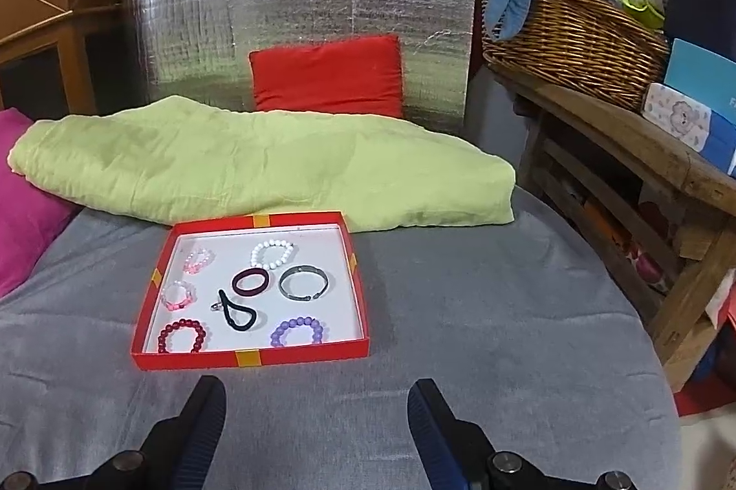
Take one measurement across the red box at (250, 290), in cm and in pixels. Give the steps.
Physical size ≈ 28.3 cm
Opposite edges: (144, 298), (360, 283)
Size in the image = √((360 − 144)² + (298 − 283)²) = 217 px
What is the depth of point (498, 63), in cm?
71.9
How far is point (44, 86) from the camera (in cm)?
85.4
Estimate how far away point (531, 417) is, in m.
0.355
